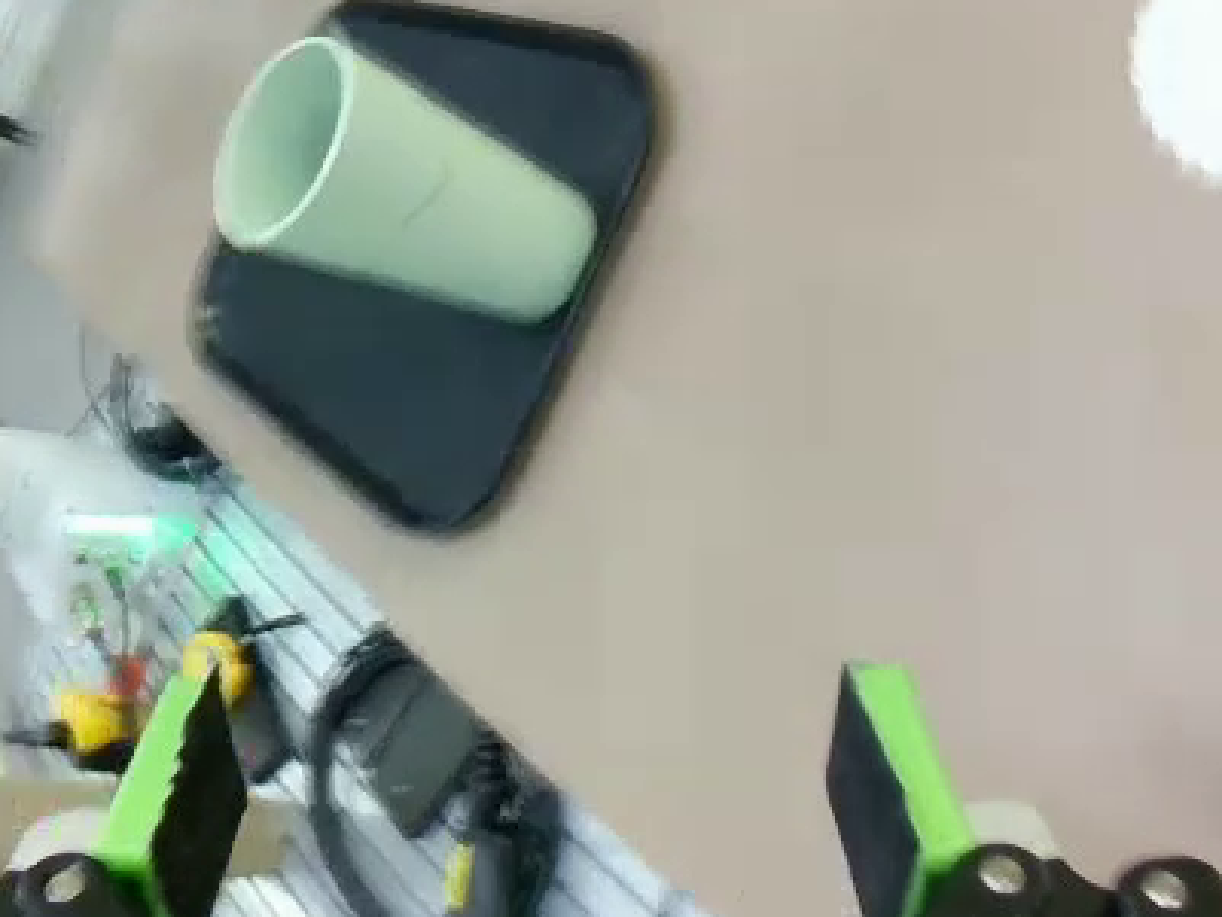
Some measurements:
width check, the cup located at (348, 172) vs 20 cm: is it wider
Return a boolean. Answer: false
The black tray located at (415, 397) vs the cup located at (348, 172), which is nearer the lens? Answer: the cup
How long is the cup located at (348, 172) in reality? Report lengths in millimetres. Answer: around 169 mm
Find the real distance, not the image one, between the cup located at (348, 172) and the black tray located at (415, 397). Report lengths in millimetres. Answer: around 195 mm
